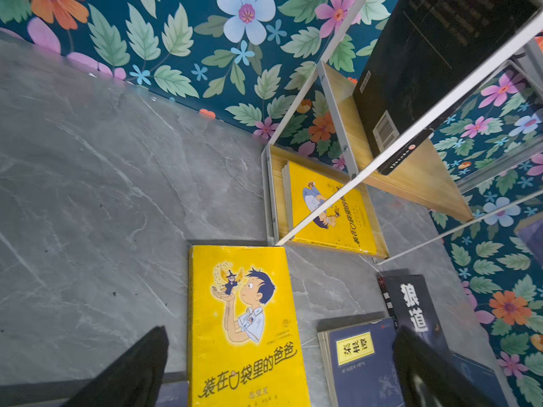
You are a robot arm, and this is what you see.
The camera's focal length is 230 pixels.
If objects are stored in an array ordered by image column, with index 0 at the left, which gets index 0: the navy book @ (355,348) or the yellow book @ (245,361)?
The yellow book
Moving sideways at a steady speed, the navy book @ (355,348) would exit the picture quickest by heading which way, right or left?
Right
